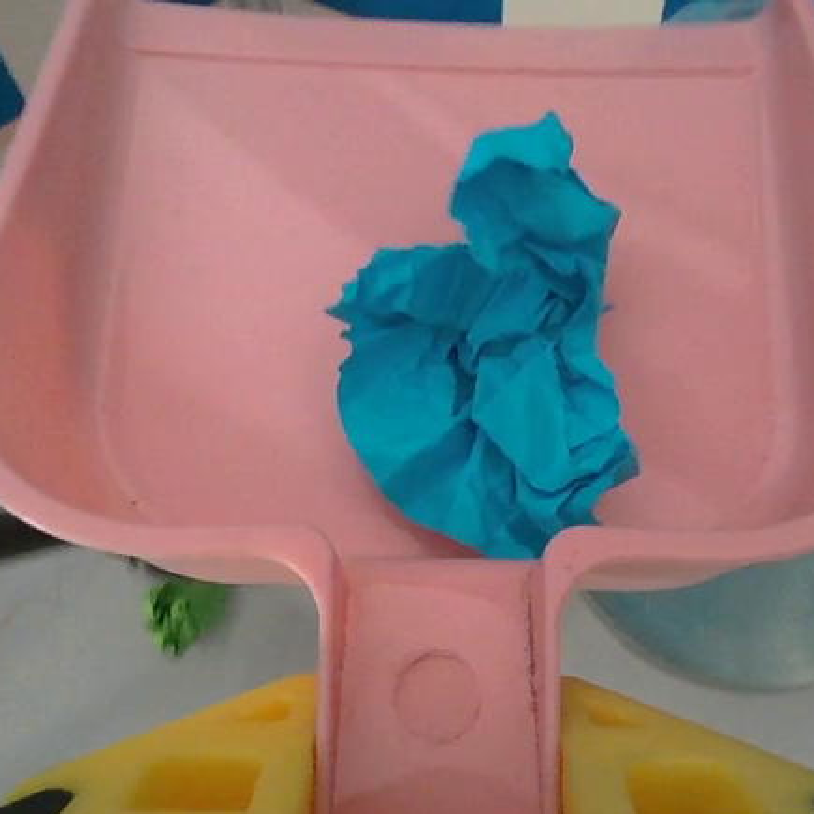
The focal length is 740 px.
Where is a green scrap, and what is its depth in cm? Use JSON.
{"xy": [186, 609], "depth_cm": 45.6}
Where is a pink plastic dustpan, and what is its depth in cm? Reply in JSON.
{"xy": [212, 163], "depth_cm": 13.9}
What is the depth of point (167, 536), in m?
0.08
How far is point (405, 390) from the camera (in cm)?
11.5
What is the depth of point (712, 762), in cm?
7.3
